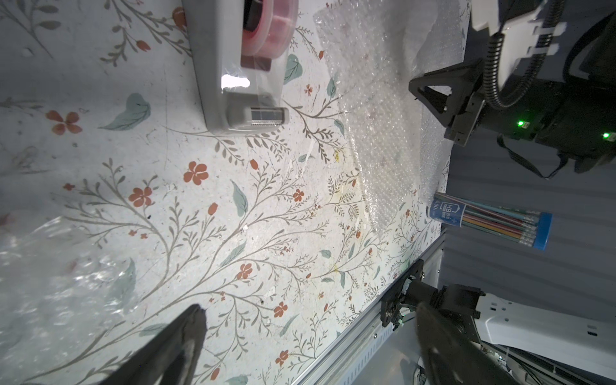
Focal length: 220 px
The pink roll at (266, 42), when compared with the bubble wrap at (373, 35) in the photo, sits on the left.
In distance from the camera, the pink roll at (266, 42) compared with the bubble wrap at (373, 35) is closer.
